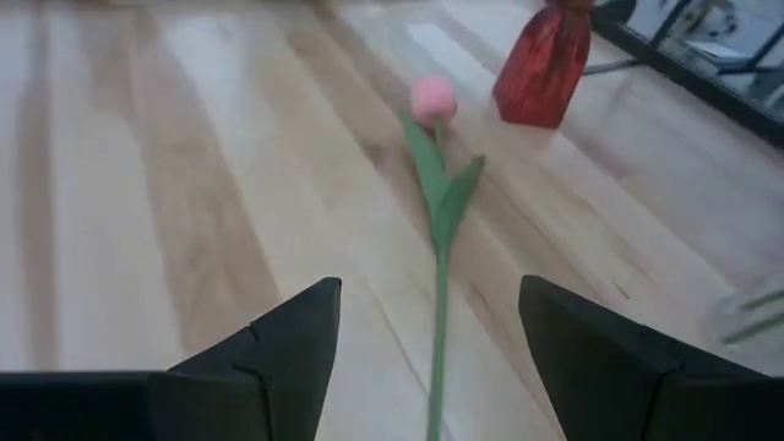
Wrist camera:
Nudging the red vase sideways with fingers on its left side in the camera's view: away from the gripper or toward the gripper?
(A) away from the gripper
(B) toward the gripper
A
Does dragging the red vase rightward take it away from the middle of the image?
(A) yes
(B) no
A
